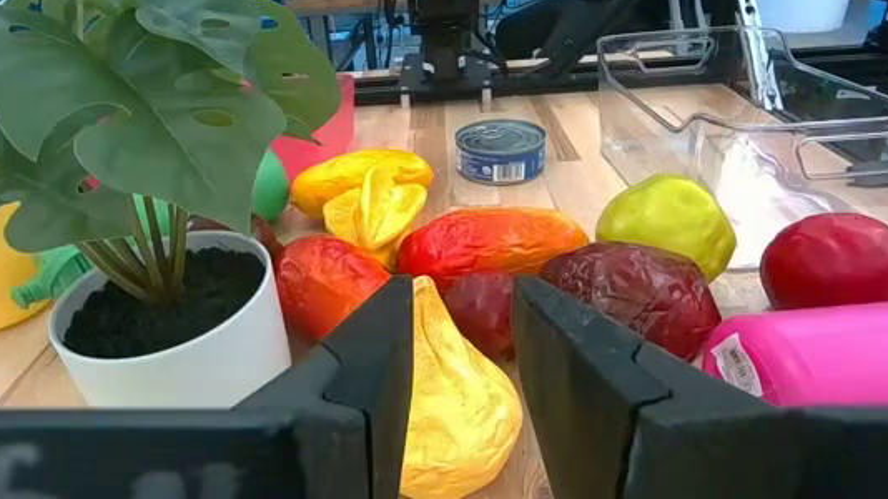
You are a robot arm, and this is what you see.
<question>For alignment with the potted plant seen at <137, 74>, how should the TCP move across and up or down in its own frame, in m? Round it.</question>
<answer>Shift 0.10 metres left and 0.04 metres up.</answer>
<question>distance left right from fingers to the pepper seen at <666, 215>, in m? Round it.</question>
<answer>Something like 0.13 metres right.</answer>
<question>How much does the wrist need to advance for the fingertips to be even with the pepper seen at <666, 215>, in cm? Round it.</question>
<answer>19 centimetres along the approach axis.</answer>
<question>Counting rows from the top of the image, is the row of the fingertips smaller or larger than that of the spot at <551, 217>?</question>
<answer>The row number is larger for the fingertips.</answer>
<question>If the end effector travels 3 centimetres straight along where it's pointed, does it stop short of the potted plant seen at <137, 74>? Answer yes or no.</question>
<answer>yes</answer>
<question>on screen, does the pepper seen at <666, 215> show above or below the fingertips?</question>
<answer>The pepper seen at <666, 215> appears above the fingertips in the frame.</answer>
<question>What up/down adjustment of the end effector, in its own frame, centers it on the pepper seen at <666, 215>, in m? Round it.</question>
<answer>It's 0.06 metres down.</answer>
